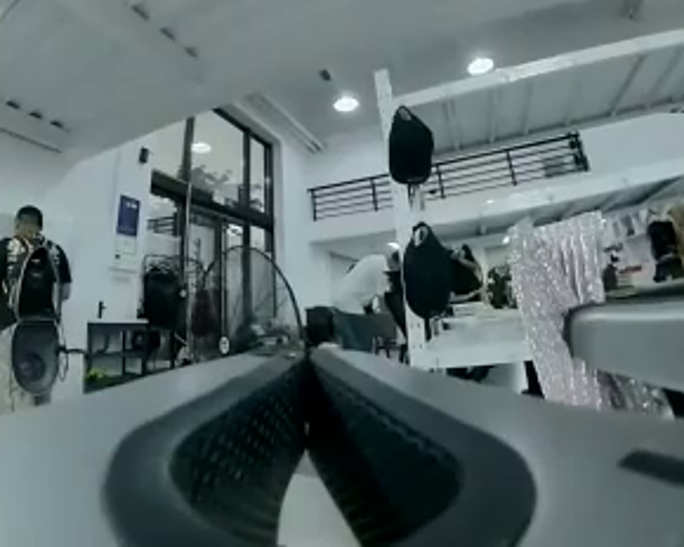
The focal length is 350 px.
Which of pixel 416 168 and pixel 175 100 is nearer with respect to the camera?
pixel 416 168

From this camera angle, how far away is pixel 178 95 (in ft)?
7.430

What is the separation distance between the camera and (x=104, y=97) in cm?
229.8

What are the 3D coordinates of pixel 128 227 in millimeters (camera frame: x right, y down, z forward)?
(-2384, -425, 3548)

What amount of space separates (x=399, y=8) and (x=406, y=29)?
140 mm

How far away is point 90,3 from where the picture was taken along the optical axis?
1.231 m

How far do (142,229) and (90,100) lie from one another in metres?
1.743

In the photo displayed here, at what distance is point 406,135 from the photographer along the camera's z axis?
1066 millimetres

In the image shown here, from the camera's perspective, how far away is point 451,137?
4.922 feet

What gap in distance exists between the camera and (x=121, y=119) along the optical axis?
248.7 centimetres

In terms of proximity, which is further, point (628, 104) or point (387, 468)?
point (628, 104)

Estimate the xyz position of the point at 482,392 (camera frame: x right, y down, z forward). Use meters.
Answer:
(0.033, 0.029, 0.084)

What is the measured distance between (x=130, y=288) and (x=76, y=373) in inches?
44.01

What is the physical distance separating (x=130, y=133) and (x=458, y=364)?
9.733ft

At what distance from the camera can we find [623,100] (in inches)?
48.56

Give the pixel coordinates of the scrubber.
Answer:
(569,293)

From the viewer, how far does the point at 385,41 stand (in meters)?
1.734

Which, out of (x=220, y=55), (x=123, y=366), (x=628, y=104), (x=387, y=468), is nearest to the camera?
(x=387, y=468)
